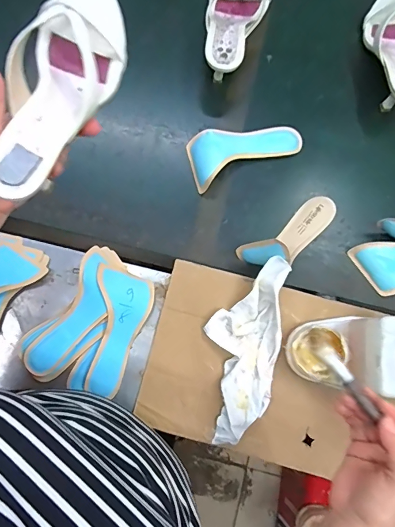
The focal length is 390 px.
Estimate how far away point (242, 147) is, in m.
0.621
